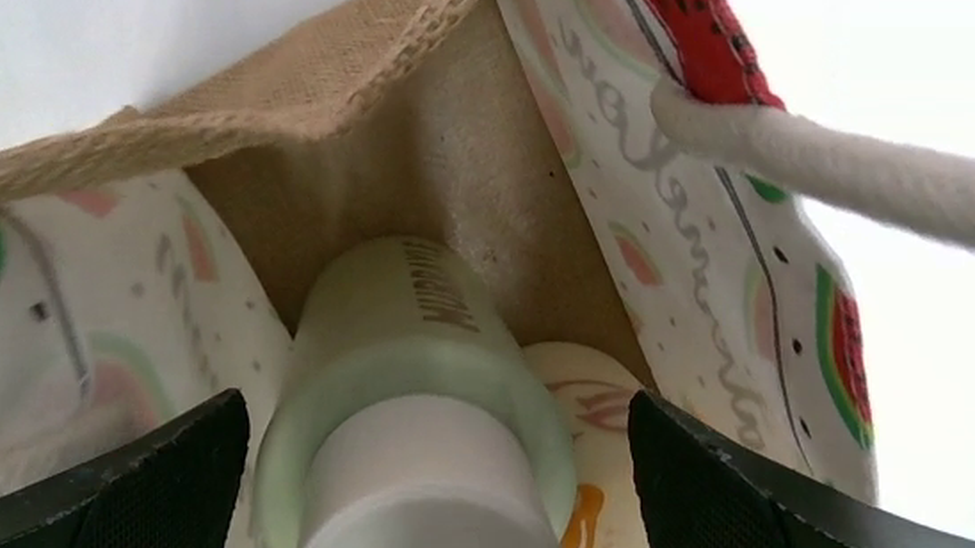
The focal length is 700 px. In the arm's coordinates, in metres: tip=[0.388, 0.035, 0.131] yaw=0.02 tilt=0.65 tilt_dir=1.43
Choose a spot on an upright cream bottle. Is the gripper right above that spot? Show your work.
Upright cream bottle: at (417, 467)
Going straight down, the gripper lands at: (434, 397)
Gap right in the image ≈ -0.006 m
Gap up in the image ≈ 0.001 m
Image right, in the arm's axes = (cos(yaw), sin(yaw)) = (cos(0.02), sin(0.02)) = (1.000, 0.020)
Image up, in the arm's axes = (-sin(yaw), cos(yaw)) = (-0.020, 1.000)
Move = gap right × image right + gap up × image up = -0.006 × (1.000, 0.020) + 0.001 × (-0.020, 1.000) = (-0.006, 0.001) m
Target = tip + move = (0.388, 0.035) + (-0.006, 0.001) = (0.382, 0.036) m
Length of the move = √((-0.006)² + 0.001²) = 0.006 m
Lined up (within 0.02 m)? 0.006 < 0.02, so yes
